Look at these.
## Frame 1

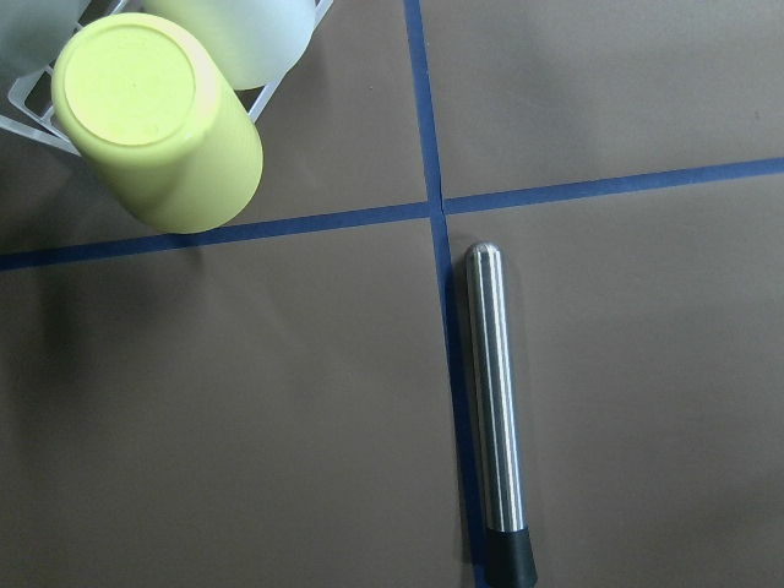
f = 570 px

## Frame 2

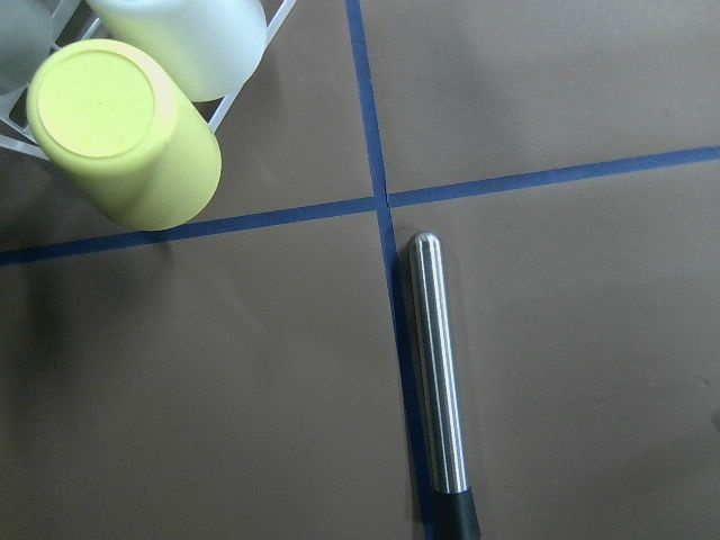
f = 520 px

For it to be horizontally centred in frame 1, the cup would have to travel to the right.
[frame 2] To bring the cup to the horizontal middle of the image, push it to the right.
